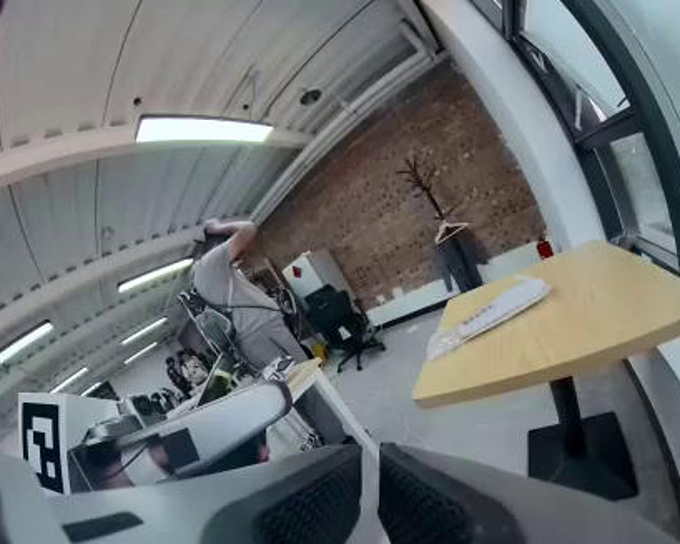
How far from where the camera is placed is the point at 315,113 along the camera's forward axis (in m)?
3.01

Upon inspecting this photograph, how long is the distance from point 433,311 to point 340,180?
2.16m

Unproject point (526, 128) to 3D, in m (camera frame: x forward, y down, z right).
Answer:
(1.301, -0.974, 1.135)

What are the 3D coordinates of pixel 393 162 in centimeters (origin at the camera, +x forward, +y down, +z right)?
(295.5, -133.4, 60.8)

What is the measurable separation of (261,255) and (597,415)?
4.86m

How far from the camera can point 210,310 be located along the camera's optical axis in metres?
1.35

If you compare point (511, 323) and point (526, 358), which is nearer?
point (526, 358)

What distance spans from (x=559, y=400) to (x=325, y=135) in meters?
3.17

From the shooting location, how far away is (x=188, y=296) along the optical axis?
138.9 centimetres

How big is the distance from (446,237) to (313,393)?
205.8 cm

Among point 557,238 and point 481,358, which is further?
point 557,238

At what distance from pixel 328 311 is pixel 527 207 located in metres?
2.40

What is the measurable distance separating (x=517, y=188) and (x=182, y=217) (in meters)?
4.18

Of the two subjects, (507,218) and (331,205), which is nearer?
(507,218)

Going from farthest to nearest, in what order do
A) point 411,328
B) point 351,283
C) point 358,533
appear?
point 351,283 > point 411,328 > point 358,533

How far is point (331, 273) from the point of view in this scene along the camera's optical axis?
3.60 meters

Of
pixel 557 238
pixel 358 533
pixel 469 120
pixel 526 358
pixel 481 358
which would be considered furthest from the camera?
pixel 469 120

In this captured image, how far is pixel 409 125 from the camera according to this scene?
107.31 inches

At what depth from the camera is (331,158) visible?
3.38 metres

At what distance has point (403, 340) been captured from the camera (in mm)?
2851

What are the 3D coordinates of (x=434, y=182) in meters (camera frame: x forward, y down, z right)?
(2.764, -1.061, 1.054)

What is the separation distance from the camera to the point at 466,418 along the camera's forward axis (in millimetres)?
1147

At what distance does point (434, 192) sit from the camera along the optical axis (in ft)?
9.17
